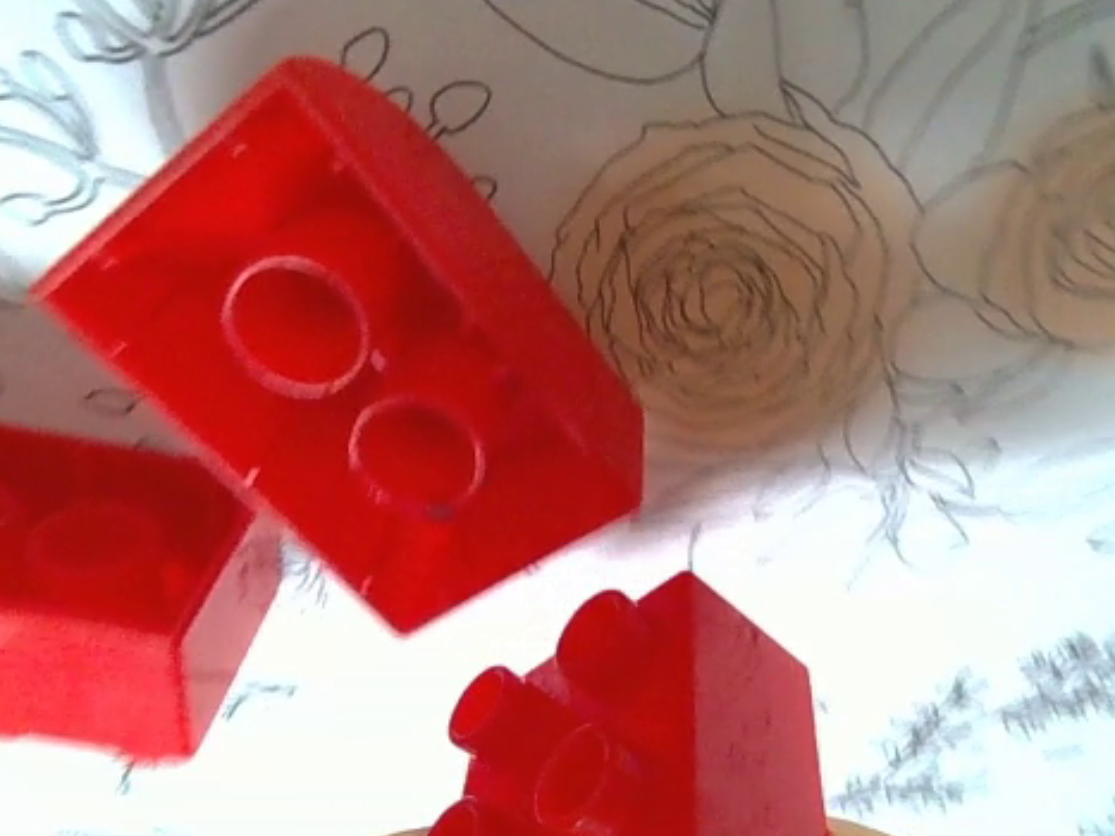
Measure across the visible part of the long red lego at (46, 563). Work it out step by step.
Physical size ≈ 3.5 cm
Edges: (18, 733), (67, 438)
Size in the image = √((67 - 18)² + (733 - 438)²) = 299 px
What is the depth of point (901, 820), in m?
0.150
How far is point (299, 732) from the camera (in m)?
0.143
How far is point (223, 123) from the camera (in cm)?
7.0
